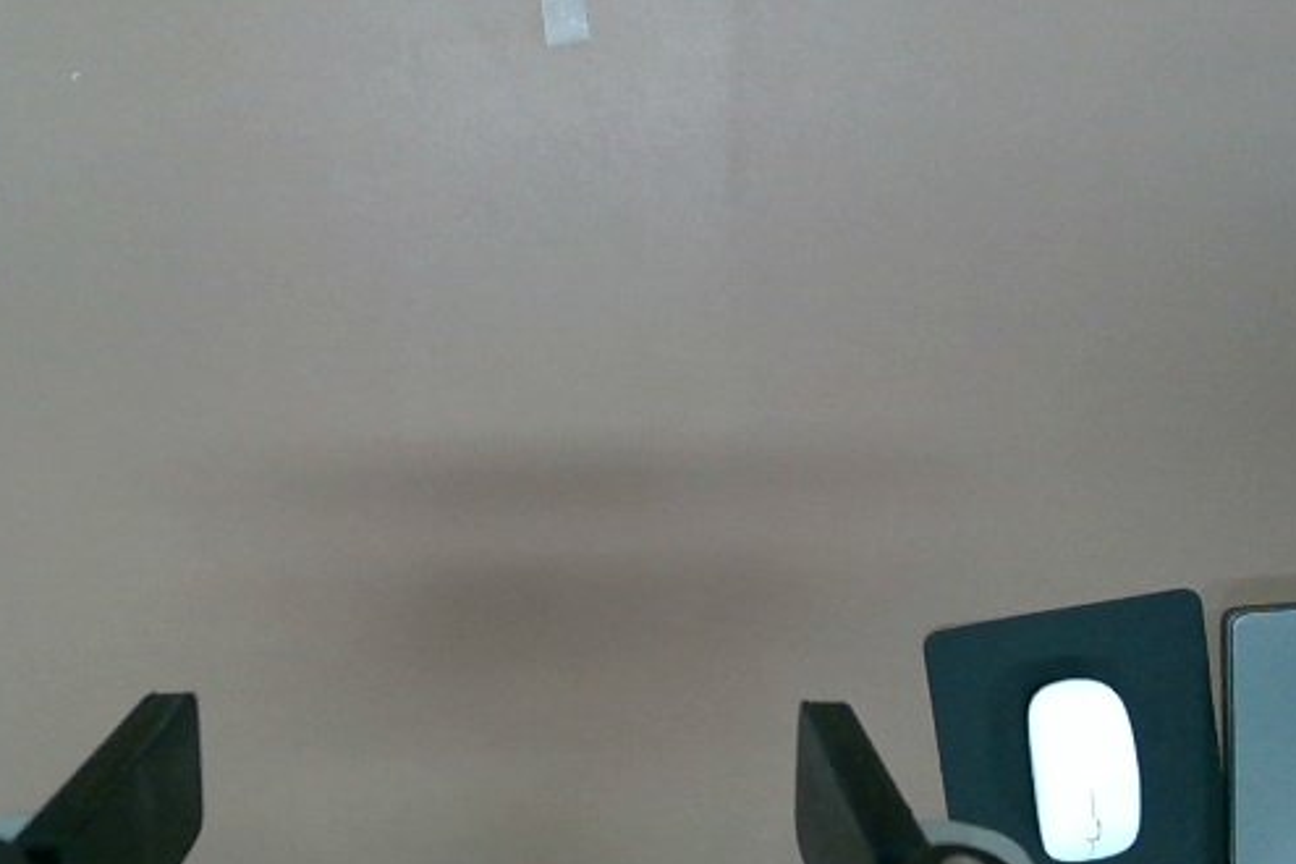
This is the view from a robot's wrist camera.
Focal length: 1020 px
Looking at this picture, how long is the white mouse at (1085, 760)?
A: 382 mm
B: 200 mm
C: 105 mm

C: 105 mm

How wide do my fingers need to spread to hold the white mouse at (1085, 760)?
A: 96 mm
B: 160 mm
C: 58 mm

C: 58 mm

